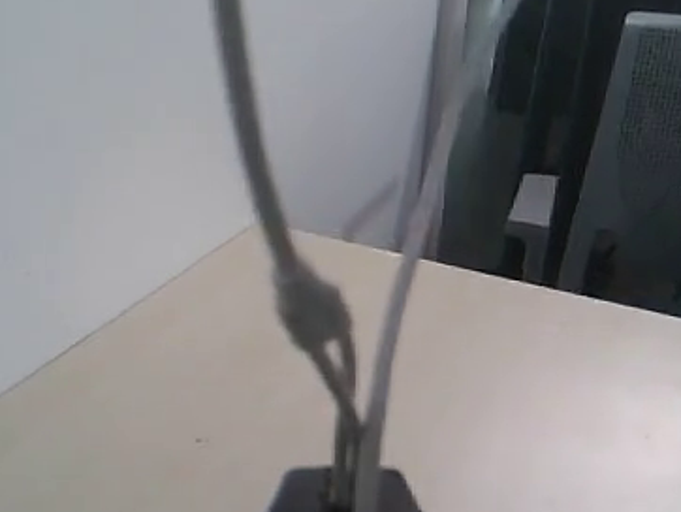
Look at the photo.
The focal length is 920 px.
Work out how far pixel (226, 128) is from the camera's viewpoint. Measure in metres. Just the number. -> 0.84
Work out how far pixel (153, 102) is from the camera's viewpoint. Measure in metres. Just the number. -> 0.72
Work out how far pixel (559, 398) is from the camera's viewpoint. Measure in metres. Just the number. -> 0.67
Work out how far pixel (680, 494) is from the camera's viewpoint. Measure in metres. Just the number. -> 0.58
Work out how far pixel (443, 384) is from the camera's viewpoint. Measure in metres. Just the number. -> 0.68
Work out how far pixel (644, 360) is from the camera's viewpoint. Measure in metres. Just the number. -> 0.73
